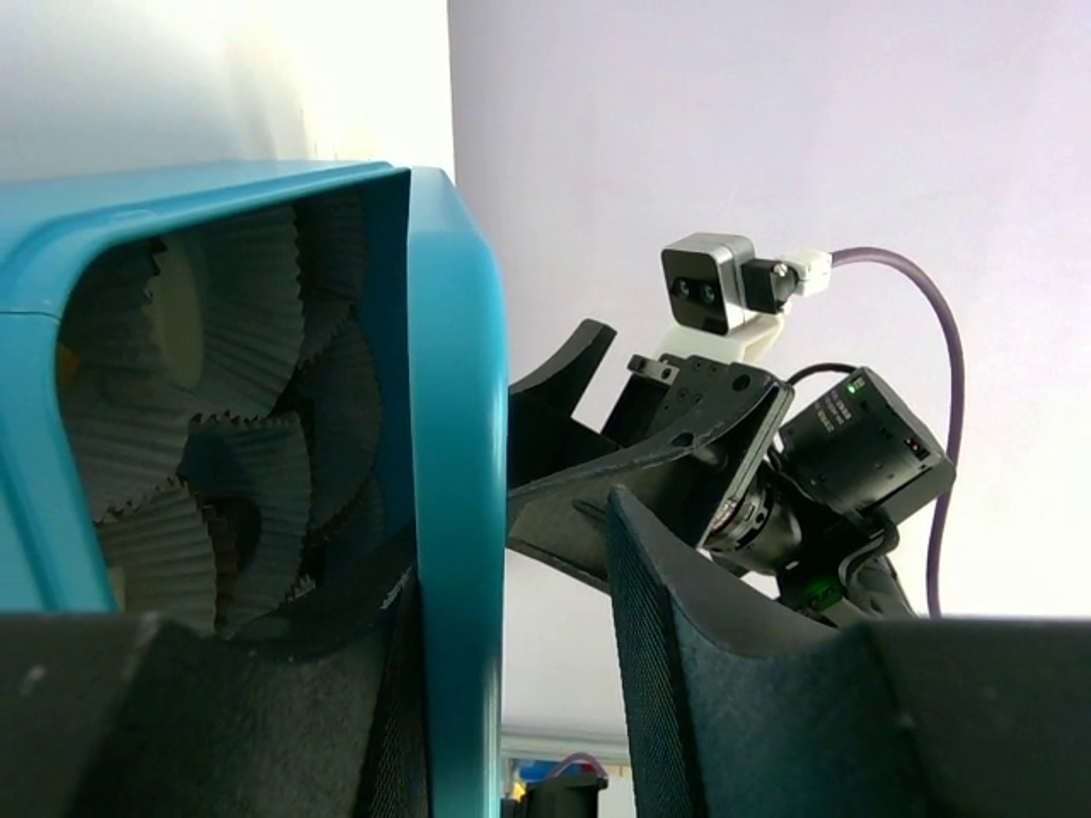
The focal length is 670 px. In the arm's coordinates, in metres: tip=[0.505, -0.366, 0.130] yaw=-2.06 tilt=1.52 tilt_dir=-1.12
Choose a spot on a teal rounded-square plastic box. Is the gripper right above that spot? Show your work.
Teal rounded-square plastic box: pixel (433, 305)
Where the gripper would land: (179, 492)
Offset right in the image ≈ -0.065 m (measured in the arm's xy plane; from this camera angle, the point appears right of the landing spot)
Offset up in the image ≈ 0.029 m
Image right, in the arm's axes = (cos(yaw), sin(yaw)) = (cos(-2.06), sin(-2.06)) = (-0.470, -0.883)
Image up, in the arm's axes = (-sin(yaw), cos(yaw)) = (0.883, -0.470)
Move = offset right × image right + offset up × image up = -0.065 × (-0.470, -0.883) + 0.029 × (0.883, -0.470) = (0.056, 0.044) m
Target = tip + move = (0.505, -0.366) + (0.056, 0.044) = (0.561, -0.322) m
Distance to move = √(0.056² + 0.044²) = 0.071 m
Lined up (within 0.02 m)? 0.071 ≥ 0.02, so no
